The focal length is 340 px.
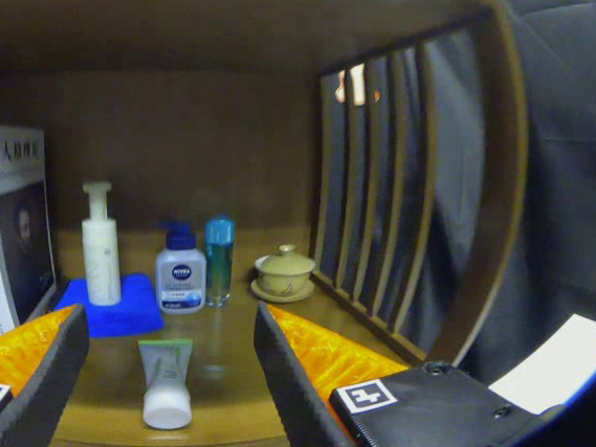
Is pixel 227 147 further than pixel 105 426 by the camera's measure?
Yes

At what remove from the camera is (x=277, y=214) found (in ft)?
1.79

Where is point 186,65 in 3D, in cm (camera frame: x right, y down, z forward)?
(-13.8, -24.4, 39.7)

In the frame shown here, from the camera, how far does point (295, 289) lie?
0.46 meters

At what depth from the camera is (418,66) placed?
29.3cm

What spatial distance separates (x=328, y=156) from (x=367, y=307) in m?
0.25

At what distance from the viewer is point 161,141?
0.44 metres

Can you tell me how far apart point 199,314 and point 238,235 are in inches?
6.40

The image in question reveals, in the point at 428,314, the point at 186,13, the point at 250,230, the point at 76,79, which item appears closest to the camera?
the point at 186,13

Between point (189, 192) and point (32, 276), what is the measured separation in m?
0.26

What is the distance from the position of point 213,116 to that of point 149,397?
1.372 feet

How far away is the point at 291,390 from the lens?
0.10 m

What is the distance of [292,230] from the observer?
1.850 ft

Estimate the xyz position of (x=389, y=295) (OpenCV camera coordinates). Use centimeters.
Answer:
(11.4, 10.0, 39.8)

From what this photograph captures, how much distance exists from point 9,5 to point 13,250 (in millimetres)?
266

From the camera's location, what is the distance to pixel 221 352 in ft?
1.13

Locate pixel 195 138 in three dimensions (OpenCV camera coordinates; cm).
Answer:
(-14.4, -14.0, 46.2)

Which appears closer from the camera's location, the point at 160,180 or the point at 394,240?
the point at 394,240

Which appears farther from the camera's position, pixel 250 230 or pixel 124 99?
pixel 250 230

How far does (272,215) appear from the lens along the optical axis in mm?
543

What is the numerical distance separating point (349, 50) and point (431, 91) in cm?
13.2

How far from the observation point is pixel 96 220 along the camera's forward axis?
34.8 centimetres

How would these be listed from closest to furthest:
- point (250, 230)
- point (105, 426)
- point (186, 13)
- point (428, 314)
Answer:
point (105, 426) < point (186, 13) < point (250, 230) < point (428, 314)
